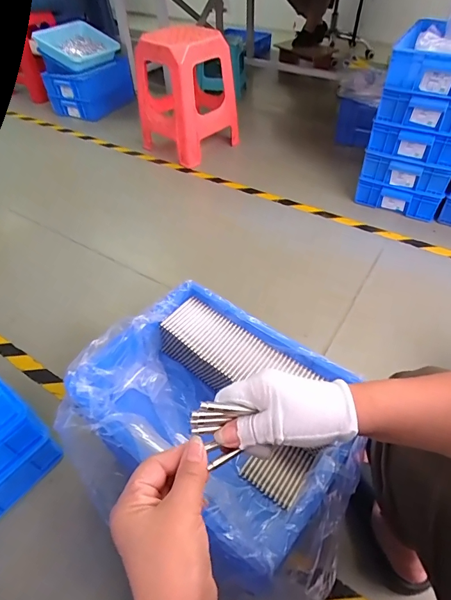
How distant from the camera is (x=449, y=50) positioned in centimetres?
101.2

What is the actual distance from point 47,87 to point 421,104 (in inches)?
68.01

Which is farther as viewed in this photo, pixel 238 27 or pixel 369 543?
pixel 238 27

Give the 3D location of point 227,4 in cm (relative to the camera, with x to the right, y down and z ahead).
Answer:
(0.9, -163.1, 205.3)

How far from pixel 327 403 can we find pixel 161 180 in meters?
1.465

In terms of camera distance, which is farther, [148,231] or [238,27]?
[238,27]

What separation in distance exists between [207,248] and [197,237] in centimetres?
6.3

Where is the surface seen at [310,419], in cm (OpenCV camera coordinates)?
(6.8, 9.7, 30.0)

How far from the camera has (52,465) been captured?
79.0cm

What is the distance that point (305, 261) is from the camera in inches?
57.77

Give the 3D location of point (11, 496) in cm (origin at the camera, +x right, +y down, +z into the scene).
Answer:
(-43.0, 39.6, 74.9)

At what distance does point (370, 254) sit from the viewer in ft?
4.325

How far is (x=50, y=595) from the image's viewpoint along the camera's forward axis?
70.6cm

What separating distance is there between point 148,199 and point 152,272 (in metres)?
0.318

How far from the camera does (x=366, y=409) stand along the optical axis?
312mm

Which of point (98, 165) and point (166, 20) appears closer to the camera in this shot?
point (98, 165)

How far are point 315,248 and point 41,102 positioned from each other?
65.80 inches

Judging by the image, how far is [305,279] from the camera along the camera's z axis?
1510mm

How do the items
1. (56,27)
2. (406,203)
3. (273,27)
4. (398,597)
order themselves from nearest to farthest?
1. (398,597)
2. (406,203)
3. (56,27)
4. (273,27)

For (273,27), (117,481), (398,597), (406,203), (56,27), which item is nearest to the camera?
(117,481)

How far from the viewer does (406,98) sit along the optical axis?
3.657 feet

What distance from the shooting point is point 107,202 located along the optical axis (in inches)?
65.21

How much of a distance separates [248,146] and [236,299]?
2.375ft
